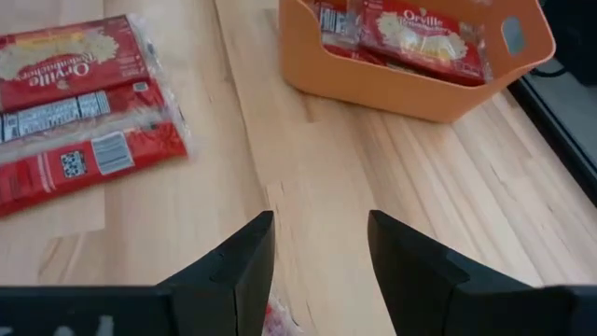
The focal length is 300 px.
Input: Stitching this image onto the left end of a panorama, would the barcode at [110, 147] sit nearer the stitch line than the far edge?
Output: no
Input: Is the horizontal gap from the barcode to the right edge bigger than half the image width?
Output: yes
